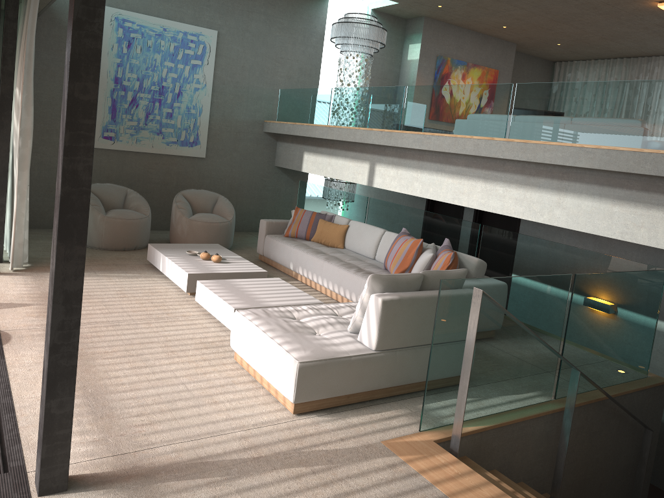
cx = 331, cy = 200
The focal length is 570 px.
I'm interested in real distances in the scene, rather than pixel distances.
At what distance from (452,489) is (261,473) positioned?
101 centimetres

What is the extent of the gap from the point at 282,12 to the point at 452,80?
3737 mm

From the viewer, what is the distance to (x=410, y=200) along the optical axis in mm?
9638

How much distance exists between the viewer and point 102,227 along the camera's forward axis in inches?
289

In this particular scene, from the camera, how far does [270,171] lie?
10131 mm

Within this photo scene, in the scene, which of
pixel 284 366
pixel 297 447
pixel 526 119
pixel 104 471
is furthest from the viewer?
pixel 526 119

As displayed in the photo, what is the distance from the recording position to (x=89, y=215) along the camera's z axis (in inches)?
291

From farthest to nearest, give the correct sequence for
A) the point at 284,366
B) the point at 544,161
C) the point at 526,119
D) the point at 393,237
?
the point at 393,237
the point at 526,119
the point at 544,161
the point at 284,366

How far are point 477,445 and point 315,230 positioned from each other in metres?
4.19

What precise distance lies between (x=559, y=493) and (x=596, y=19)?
8.01 meters

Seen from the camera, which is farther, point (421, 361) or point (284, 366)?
point (421, 361)

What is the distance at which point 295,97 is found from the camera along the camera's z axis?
9484 millimetres

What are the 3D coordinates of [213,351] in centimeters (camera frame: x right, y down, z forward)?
(-93, 118, 449)

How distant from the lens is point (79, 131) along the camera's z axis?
243cm

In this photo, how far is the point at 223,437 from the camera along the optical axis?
3.25 m

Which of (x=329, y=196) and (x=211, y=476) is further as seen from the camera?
(x=329, y=196)

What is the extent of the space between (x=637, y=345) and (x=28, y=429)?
182 inches

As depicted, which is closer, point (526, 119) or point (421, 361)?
point (421, 361)

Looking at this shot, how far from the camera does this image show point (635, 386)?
4.84m

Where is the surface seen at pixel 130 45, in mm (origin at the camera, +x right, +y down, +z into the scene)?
(-3002, -2306, 8516)

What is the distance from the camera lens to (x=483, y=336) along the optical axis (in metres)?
3.79

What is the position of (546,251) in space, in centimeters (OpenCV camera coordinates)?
(227, 54, 606)

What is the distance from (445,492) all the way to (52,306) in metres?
2.15
